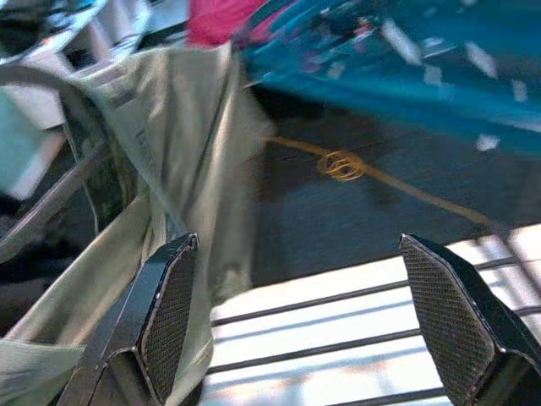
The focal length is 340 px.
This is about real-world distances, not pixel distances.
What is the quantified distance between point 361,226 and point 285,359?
0.380 m

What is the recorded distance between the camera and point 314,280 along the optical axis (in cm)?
85.6

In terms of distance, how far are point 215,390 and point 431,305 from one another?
31.63 inches

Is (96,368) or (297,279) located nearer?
(96,368)

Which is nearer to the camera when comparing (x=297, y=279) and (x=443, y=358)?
(x=443, y=358)

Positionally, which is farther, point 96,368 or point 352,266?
point 352,266

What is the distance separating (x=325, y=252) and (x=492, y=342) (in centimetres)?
83.0

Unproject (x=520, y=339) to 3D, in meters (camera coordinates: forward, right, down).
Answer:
(0.069, 0.050, 0.029)

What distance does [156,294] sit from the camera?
80 mm

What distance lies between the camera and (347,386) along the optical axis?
69.4cm

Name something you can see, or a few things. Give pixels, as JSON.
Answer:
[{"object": "pale grey-green garment", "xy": [170, 169]}]

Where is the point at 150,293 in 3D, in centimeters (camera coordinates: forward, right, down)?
(8.1, -2.8, 2.3)

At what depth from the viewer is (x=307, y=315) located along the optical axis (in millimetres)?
806

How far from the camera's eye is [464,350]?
0.077 meters

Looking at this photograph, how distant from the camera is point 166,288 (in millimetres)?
83

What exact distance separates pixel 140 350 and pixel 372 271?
0.821m

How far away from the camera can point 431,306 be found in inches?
3.71

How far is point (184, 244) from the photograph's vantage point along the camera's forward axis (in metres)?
0.103
